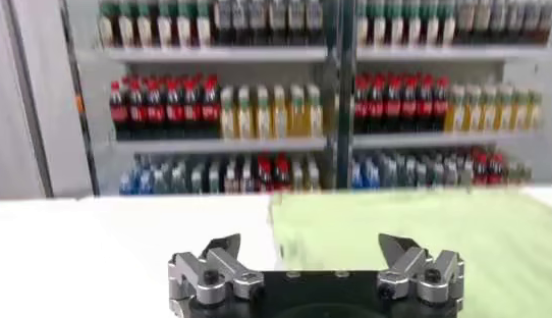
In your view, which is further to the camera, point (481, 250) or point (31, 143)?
point (31, 143)

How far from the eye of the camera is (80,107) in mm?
1233

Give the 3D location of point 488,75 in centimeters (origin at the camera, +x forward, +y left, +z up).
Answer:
(136.2, -89.1, 34.7)

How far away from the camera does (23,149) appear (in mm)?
1994

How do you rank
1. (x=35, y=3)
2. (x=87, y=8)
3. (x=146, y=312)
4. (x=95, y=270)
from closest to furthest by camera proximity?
(x=146, y=312)
(x=95, y=270)
(x=87, y=8)
(x=35, y=3)

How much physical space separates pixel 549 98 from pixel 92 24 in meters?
1.88

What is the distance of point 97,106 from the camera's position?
1336 mm

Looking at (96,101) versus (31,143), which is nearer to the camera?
(96,101)

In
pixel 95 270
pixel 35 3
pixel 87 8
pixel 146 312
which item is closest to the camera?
pixel 146 312

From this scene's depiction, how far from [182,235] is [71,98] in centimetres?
179.8

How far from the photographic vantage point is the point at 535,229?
1.439ft

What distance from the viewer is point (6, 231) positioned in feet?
1.66

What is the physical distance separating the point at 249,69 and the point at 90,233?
0.97 metres

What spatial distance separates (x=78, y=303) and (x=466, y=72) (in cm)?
150.0

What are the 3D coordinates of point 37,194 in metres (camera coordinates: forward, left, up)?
(2.085, 1.446, -0.213)

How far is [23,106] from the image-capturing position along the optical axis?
188.7cm

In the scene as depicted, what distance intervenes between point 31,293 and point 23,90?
1898 millimetres

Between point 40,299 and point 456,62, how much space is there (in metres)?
1.50

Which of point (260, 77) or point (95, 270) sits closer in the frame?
point (95, 270)

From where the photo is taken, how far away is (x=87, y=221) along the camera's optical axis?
0.52 meters

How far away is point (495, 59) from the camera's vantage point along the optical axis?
134.0 centimetres

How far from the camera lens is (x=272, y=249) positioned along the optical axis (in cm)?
43.5

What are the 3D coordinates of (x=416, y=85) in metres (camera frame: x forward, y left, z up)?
(1.212, -0.516, 0.271)
